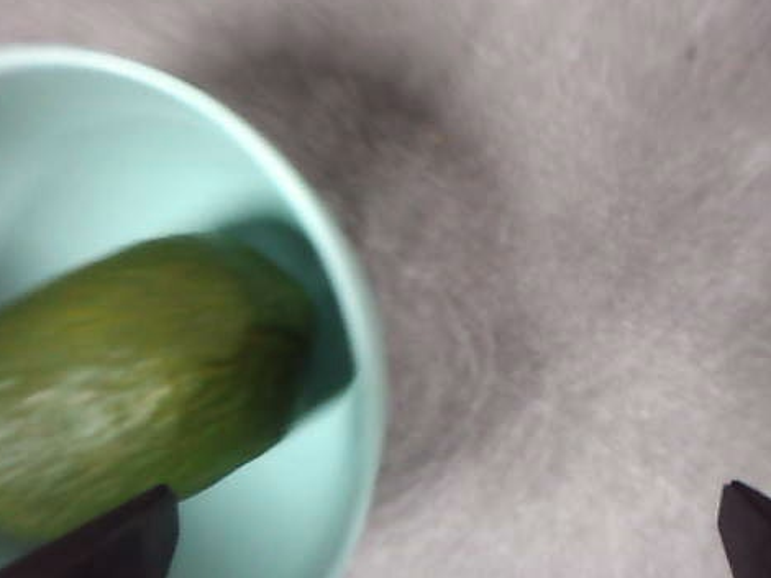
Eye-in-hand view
The left/right displacement of the teal bowl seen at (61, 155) relative to the tool tip is 8.0 cm to the left.
The avocado sits 5.8 cm from the gripper's fingertips.
The end-effector-frame vertical offset from the gripper line to the teal bowl comes out to 5.0 cm up.
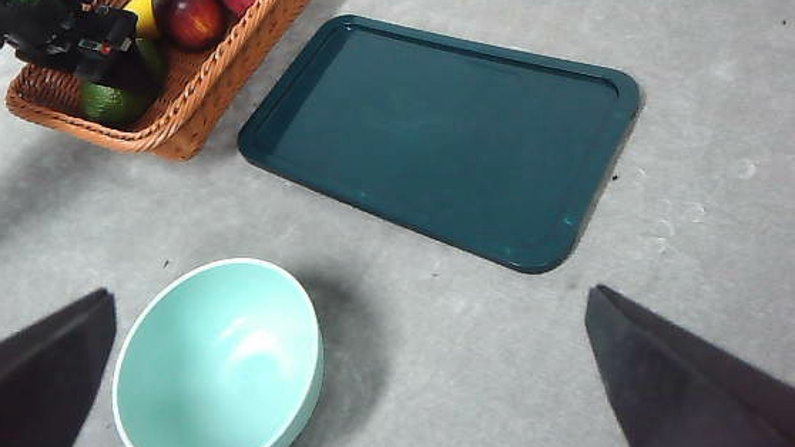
The left/right displacement of the dark green tray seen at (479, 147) relative to the tool tip is 8.9 cm to the right.
The wicker basket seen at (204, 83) sits 38.0 cm from the gripper's fingertips.
The end-effector-frame vertical offset from the gripper line to the teal bowl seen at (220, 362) comes out to 19.4 cm down.
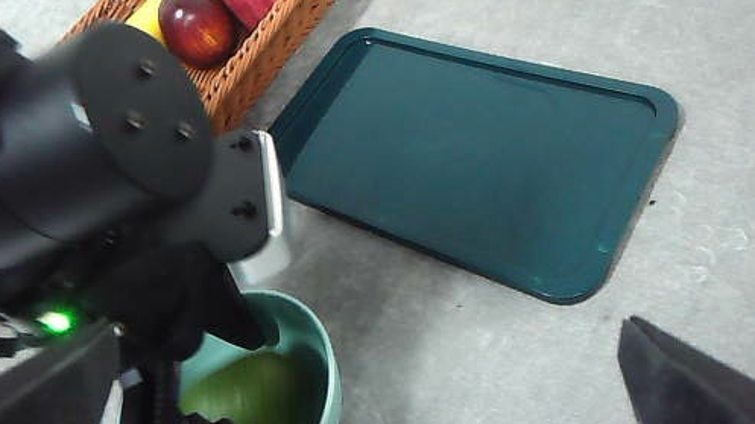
The left/right displacement of the dark green tray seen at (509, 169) relative to the tool tip is 9.2 cm to the right.
The teal bowl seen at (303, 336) sits 25.7 cm from the gripper's fingertips.
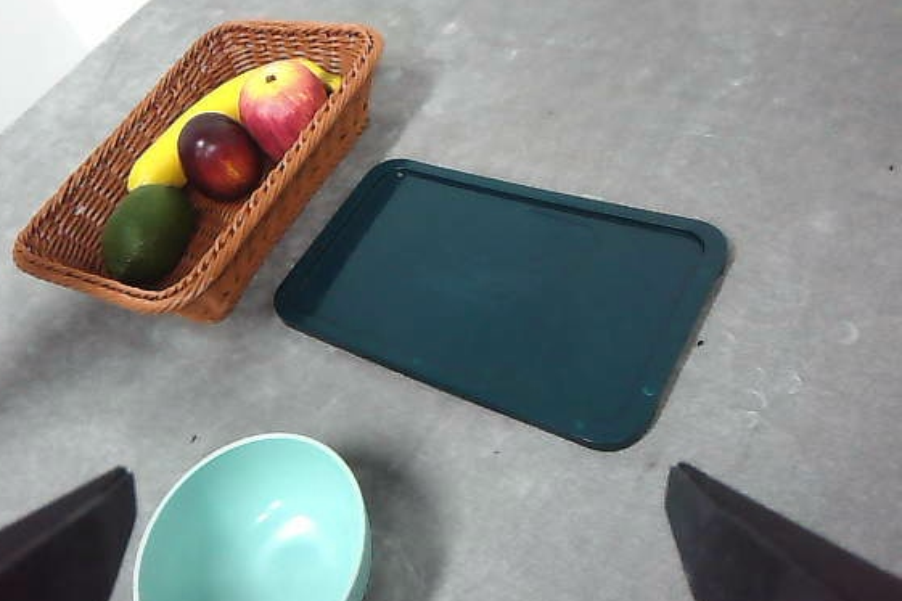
The left/right displacement of the teal bowl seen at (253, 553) relative to the tool tip is 8.1 cm to the left.
The dark green tray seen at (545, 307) sits 33.5 cm from the gripper's fingertips.
